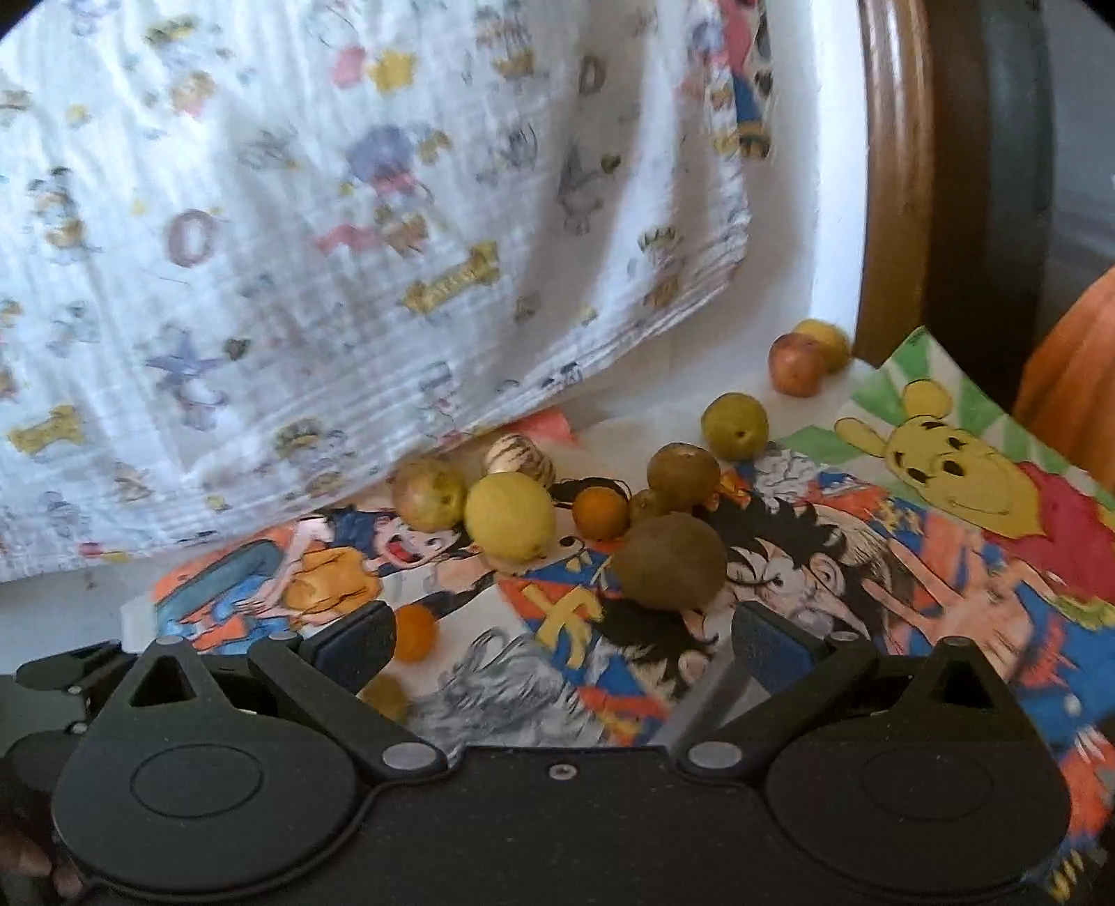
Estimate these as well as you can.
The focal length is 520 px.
The estimated width of the kiwi at (x=671, y=561) is 2.5 inches.
Relative to the camera, the kiwi at (x=671, y=561) sits at a depth of 10.8 inches.
In this image, the depth of the white cartoon-printed cloth is roughly 10.1 inches.
